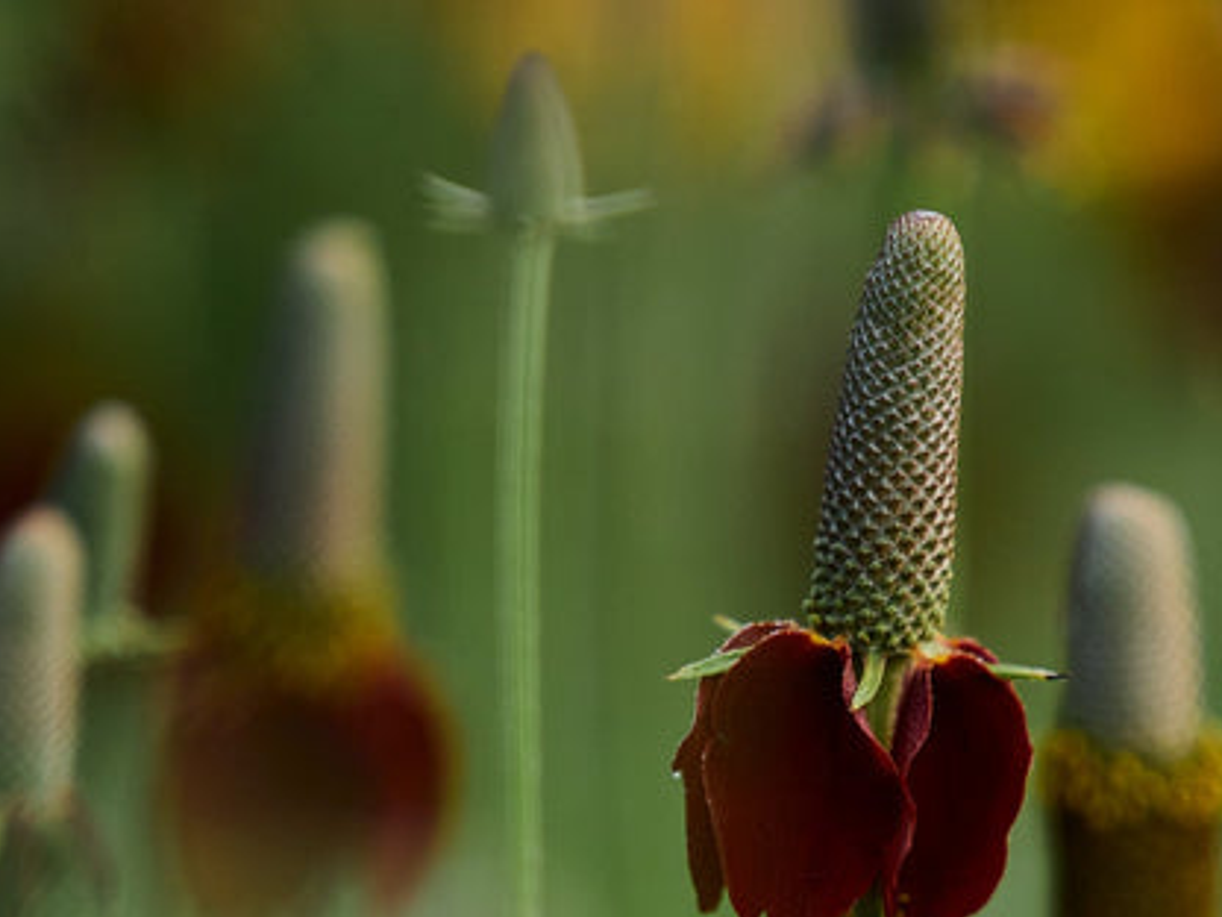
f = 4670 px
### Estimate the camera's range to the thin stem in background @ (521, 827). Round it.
About 32 centimeters

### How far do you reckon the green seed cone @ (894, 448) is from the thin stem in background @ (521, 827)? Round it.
About 6 centimeters

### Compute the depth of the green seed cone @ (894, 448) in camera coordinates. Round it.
About 26 centimeters

